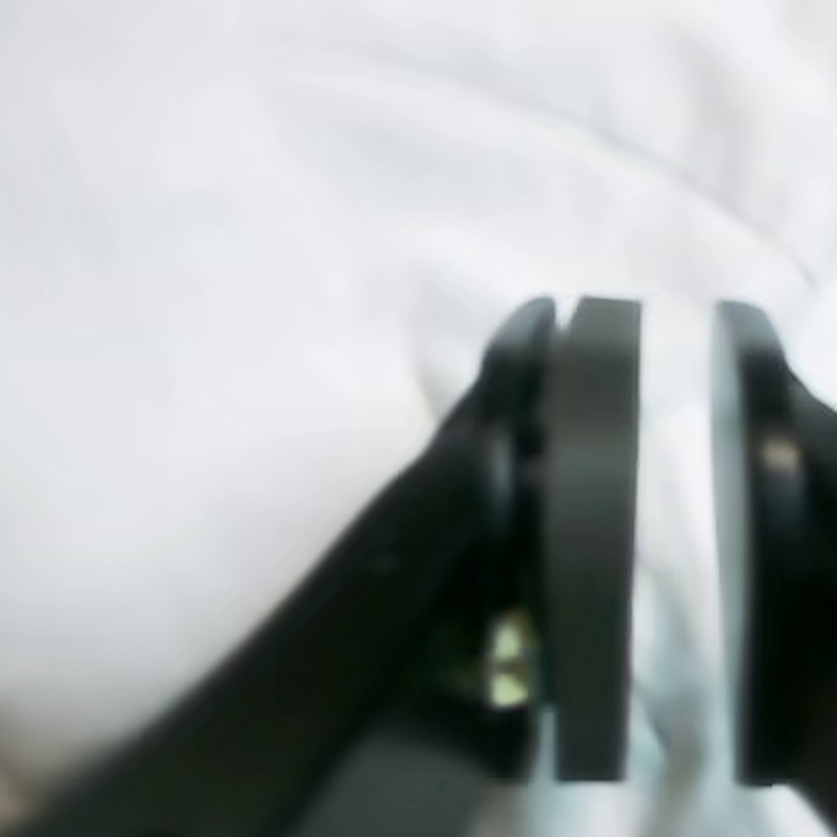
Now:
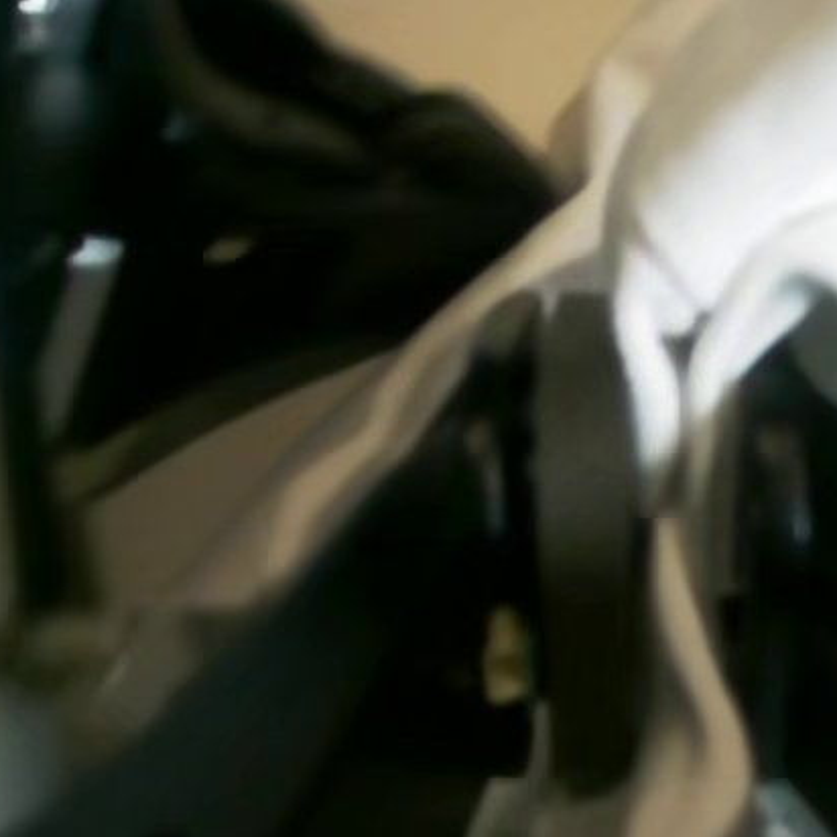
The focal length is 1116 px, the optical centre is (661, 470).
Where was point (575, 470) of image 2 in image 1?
moved
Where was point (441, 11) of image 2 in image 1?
out of view
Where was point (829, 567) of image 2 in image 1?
on the gripper
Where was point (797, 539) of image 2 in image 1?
on the gripper
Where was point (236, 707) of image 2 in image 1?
on the gripper
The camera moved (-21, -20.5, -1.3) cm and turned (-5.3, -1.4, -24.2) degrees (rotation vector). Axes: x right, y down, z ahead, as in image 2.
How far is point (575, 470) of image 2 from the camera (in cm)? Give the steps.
In image 1: it moved, so can't triangulate
Depth by eye ≈ 9.6 cm
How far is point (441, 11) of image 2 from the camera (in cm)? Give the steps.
In image 1: out of view, so can't triangulate
Depth by eye ≈ 21.6 cm
